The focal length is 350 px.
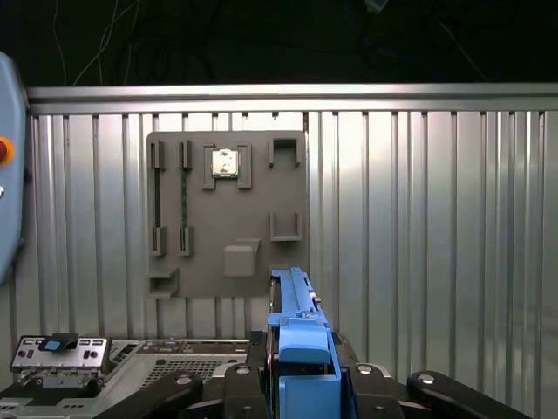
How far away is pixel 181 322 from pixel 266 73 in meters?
1.062

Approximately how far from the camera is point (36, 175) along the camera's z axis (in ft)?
1.507

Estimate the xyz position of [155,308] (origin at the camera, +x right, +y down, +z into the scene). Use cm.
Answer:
(-16.7, 12.8, 46.5)

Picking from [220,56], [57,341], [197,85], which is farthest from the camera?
[220,56]

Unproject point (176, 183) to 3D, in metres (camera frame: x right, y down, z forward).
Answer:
(-0.133, -0.040, 0.449)

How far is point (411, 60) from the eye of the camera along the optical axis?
1291 mm

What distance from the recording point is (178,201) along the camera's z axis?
1.474 feet

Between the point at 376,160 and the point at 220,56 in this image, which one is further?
the point at 220,56

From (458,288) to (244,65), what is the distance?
3.647 ft

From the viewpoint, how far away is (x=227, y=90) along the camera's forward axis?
45.7 centimetres

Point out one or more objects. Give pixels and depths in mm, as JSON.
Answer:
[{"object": "chip", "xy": [225, 162], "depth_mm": 439}, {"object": "blue rail", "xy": [296, 324], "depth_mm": 133}, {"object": "grey parts fixture", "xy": [227, 214], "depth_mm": 451}]

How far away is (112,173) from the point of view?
0.459 metres

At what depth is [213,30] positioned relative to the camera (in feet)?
4.187

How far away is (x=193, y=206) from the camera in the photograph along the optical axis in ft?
1.478

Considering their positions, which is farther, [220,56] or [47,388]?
[220,56]

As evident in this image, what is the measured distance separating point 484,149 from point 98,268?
54.6cm

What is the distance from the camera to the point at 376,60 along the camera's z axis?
1290 millimetres

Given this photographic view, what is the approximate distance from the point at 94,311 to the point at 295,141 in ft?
1.154
